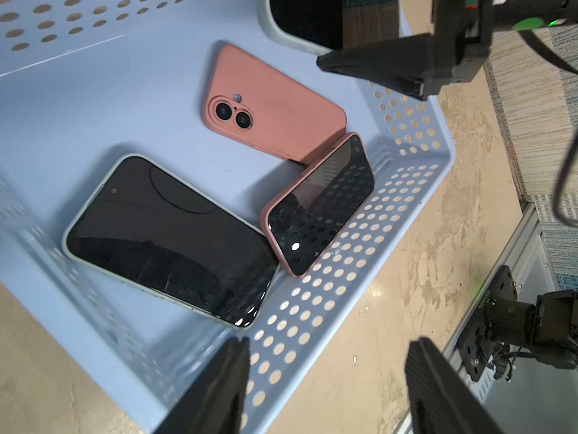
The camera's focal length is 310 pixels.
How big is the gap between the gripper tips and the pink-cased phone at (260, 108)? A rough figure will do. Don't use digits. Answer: Twenty-two centimetres.
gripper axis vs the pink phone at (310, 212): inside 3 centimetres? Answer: Nope.
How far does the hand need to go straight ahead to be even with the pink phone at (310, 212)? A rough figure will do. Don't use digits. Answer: Eighteen centimetres.
